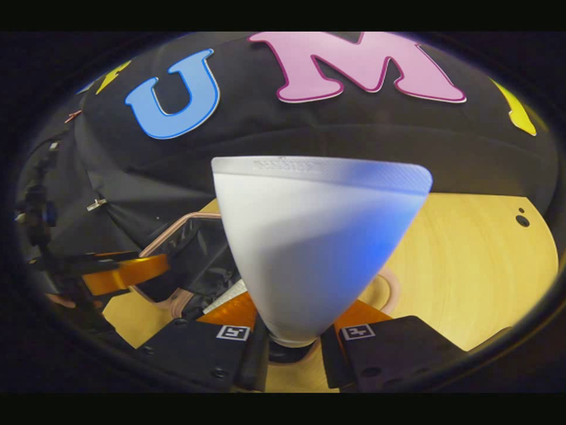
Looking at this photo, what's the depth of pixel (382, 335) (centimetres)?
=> Somewhere near 5.7 centimetres.
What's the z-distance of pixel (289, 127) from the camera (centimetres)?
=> I'd estimate 34.4 centimetres.
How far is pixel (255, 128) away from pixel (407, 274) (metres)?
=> Roughly 0.424 metres.
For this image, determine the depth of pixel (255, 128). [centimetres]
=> Approximately 36.1 centimetres.
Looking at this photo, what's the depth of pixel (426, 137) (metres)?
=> I'd estimate 0.263 metres.
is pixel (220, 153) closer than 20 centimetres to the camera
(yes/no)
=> no
